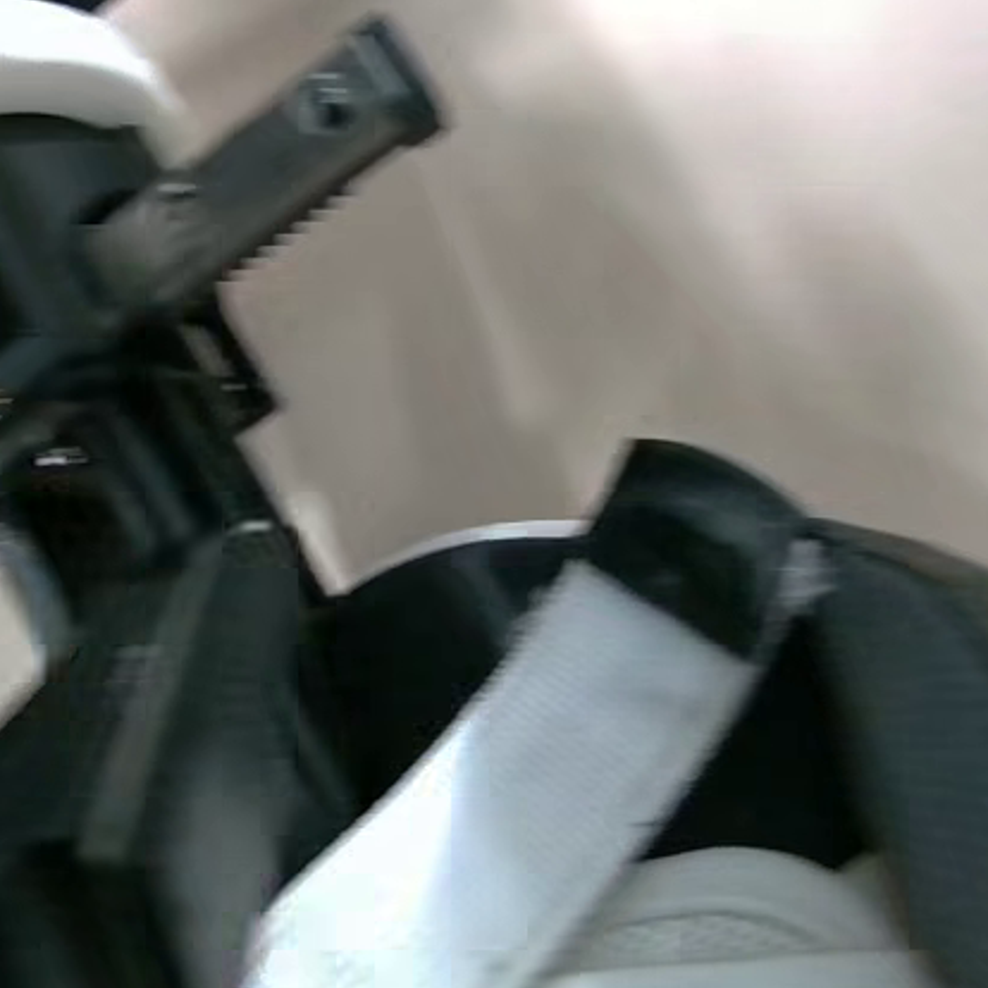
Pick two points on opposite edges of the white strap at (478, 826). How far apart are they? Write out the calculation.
Actual span ≈ 2.2 cm
Edges: (414, 770), (583, 918)
Span in pixels = sqrt((583 - 414)^2 + (918 - 770)^2) = 225 px
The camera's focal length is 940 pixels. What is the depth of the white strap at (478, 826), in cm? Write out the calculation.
Depth = focal length * actual span / span in pixels = 940 * 2.2 / 225 = 9.2 cm
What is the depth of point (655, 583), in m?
0.095
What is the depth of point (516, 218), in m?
0.160
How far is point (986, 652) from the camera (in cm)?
7.0
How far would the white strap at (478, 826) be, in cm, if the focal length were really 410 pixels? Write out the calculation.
Depth = focal length * actual span / span in pixels = 410 * 2.2 / 225 = 4.0 cm
